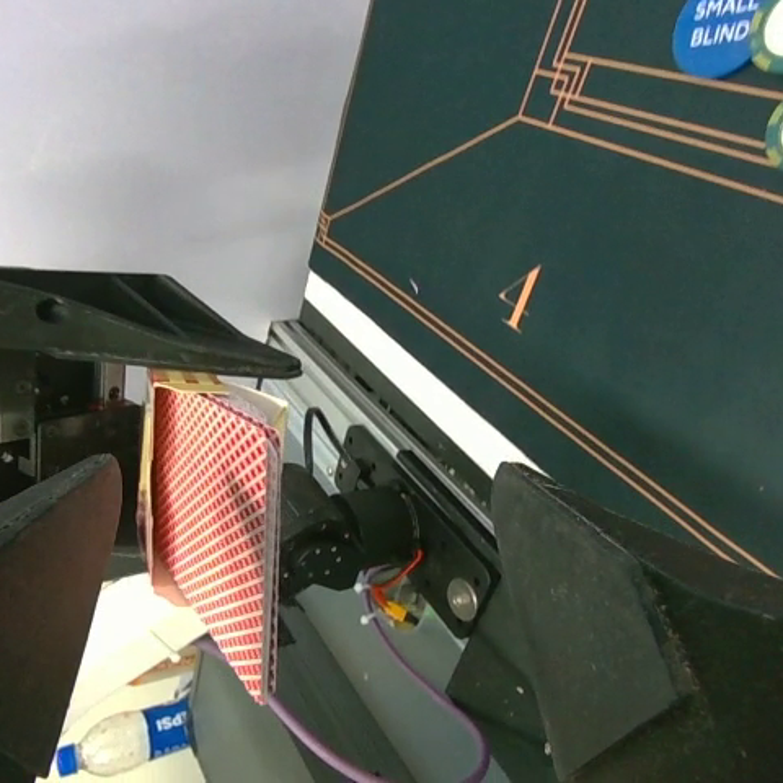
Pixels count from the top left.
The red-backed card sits 2.6 cm from the gripper's fingertips.
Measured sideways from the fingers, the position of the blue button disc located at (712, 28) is 19.0 cm to the right.
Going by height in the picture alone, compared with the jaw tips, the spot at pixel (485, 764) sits lower.
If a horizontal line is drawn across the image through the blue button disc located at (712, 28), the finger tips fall below it.
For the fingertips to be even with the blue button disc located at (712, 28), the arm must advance 24.5 cm.
